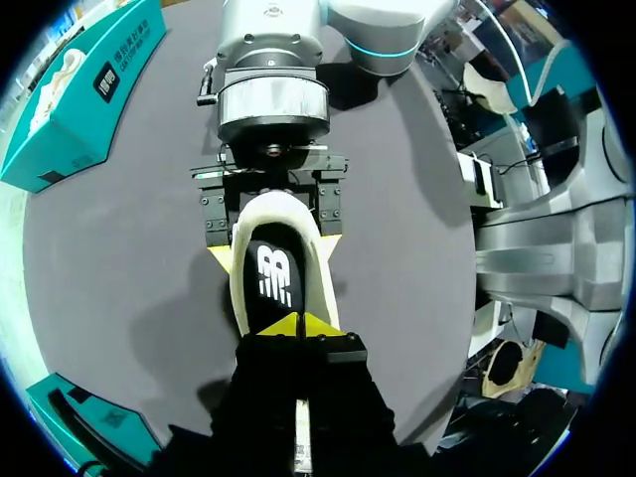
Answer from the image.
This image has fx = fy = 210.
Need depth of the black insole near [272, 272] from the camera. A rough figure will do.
19 centimeters
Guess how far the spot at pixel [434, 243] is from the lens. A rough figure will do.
28 centimeters
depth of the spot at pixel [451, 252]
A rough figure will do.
29 centimeters
